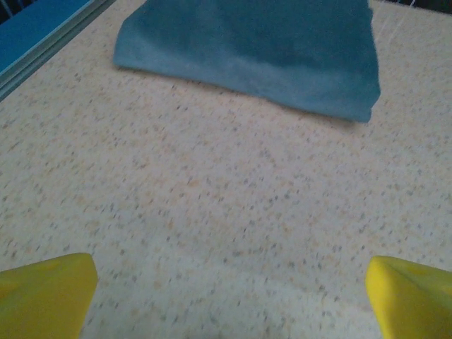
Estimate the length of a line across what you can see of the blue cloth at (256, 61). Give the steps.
Actual size ≈ 23.0 cm
Edge pixels: (114, 61), (376, 61)
Apparent size = 376 - 114 = 262 px
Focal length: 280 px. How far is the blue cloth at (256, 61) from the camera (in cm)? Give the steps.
Depth = focal length × actual size / apparent size = 280 × 23.0 / 262 = 24.6 cm
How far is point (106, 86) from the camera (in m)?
0.240
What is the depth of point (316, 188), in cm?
19.8
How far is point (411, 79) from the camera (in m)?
0.283
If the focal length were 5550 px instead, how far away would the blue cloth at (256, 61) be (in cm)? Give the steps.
Depth = focal length × actual size / apparent size = 5550 × 23.0 / 262 = 487.2 cm
